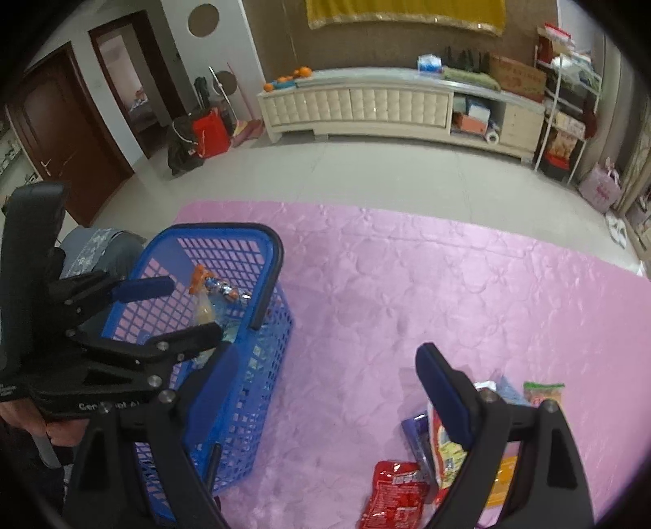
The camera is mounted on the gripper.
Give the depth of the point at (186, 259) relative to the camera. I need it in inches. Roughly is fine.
10 inches

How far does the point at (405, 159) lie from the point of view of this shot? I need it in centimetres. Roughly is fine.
113 centimetres

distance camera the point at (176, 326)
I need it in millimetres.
265 millimetres

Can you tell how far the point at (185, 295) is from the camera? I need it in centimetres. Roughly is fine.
28 centimetres

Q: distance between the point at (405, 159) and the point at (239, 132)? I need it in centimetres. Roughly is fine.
122 centimetres

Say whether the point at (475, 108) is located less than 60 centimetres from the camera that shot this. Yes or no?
no

